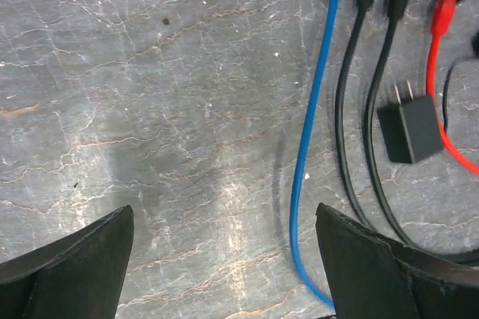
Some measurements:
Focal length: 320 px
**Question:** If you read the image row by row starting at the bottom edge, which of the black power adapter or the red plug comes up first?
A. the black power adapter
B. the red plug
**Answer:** A.

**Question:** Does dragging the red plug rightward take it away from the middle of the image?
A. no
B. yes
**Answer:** B.

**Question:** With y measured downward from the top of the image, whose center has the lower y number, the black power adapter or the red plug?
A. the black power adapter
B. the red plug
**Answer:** B.

